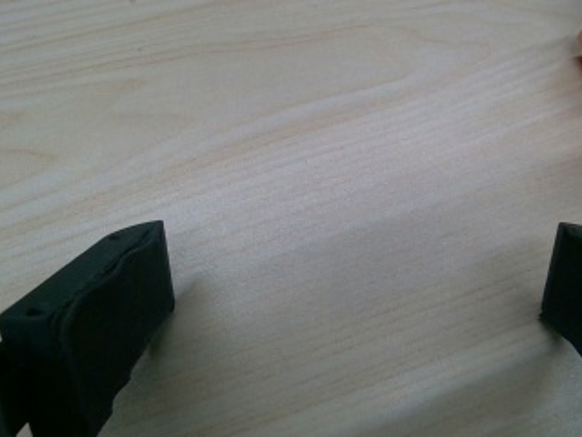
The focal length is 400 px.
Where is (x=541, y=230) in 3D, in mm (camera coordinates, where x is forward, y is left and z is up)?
(100, -67, -3)

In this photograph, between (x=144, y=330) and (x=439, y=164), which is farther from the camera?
(x=439, y=164)

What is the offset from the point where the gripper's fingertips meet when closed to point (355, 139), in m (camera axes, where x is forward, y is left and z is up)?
(0.006, -0.001, 0.031)

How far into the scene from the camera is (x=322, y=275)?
3.94 inches

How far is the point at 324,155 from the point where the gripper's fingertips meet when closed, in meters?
0.028

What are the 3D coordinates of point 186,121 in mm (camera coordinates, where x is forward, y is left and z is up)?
(126, 32, 30)

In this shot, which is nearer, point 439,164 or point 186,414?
point 186,414

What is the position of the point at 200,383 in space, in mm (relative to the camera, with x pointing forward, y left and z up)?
(92, 20, -38)

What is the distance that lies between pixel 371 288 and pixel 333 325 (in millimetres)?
13

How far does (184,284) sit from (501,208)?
3.41 inches

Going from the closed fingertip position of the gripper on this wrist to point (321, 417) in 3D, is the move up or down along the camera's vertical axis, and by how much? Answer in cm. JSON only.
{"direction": "down", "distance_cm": 3.6}

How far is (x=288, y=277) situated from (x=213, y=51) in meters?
0.087

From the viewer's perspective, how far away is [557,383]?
0.084 m

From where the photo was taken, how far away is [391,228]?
0.104 m

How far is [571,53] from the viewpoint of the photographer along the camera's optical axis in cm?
12.7

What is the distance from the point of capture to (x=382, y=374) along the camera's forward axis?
0.089 metres

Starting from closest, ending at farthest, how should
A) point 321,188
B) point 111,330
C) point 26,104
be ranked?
1. point 111,330
2. point 321,188
3. point 26,104

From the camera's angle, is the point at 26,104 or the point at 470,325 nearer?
the point at 470,325

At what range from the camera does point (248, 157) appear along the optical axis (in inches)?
4.65

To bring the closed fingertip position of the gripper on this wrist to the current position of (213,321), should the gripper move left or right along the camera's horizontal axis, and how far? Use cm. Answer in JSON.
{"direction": "left", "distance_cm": 3.7}

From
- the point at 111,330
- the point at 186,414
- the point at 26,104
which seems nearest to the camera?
the point at 111,330

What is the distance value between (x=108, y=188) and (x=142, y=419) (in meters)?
0.063

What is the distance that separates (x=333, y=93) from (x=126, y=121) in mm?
66

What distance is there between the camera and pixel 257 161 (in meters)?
0.117

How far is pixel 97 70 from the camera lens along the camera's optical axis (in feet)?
0.457

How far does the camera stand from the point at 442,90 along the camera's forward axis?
0.408 ft

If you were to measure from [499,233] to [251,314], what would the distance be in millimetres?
68
